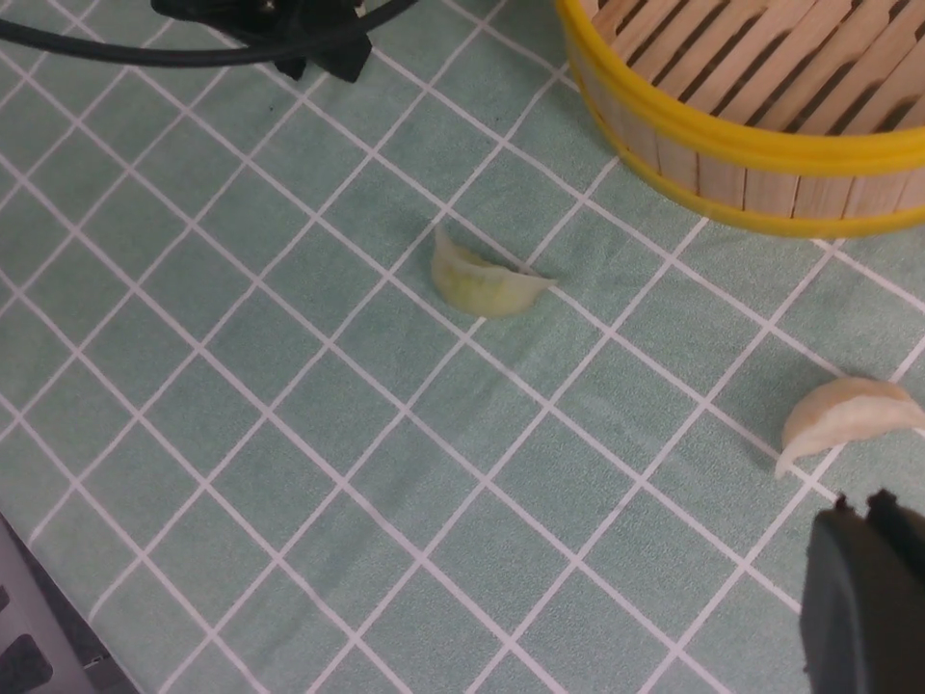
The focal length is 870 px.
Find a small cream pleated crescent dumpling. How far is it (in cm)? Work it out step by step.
Location: (486, 290)
Edges: (433, 260), (529, 306)
Apparent span = √((529 − 433)² + (306 − 260)²) = 106 px
Real span ≈ 4.4 cm
Distance = focal length × real span ÷ apparent span = 870 × 4.4 ÷ 106 = 36.1 cm
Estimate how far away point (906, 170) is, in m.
0.30
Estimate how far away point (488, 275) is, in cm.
34.9
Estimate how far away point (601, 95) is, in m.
0.34
